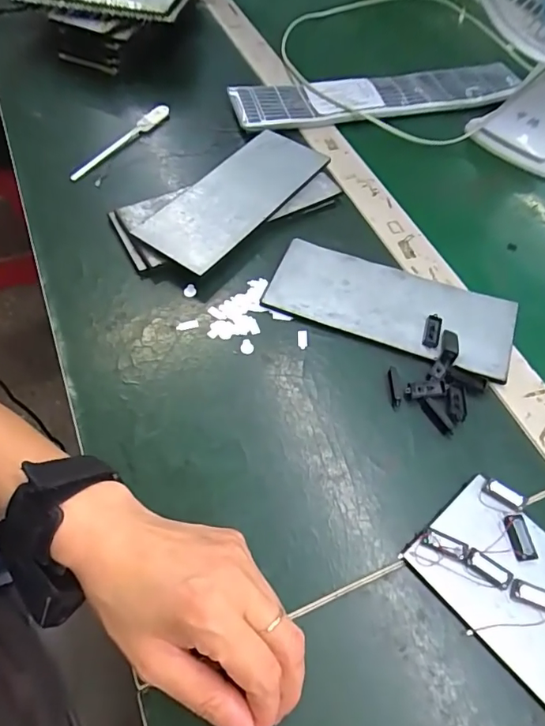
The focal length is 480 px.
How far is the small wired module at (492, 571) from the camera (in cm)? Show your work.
Edges: (467, 554), (510, 584)
Actual size ≈ 3.2 cm
Apparent size = √((510 − 467)² + (584 − 554)²) = 52 px
Depth = focal length × actual size / apparent size = 480 × 3.2 / 52 = 29.5 cm
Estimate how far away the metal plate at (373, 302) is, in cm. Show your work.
Edges: (277, 267), (512, 345)
Actual size ≈ 20.9 cm
Apparent size = √((512 − 277)² + (345 − 267)²) = 248 px
Depth = focal length × actual size / apparent size = 480 × 20.9 / 248 = 40.5 cm
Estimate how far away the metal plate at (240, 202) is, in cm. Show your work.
Edges: (163, 255), (310, 148)
Actual size ≈ 17.2 cm
Apparent size = √((310 − 163)² + (255 − 148)²) = 182 px
Depth = focal length × actual size / apparent size = 480 × 17.2 / 182 = 45.4 cm
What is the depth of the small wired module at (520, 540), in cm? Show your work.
Edges: (510, 514), (528, 560)
Actual size ≈ 3.2 cm
Apparent size = √((528 − 510)² + (560 − 514)²) = 49 px
Depth = focal length × actual size / apparent size = 480 × 3.2 / 49 = 31.3 cm
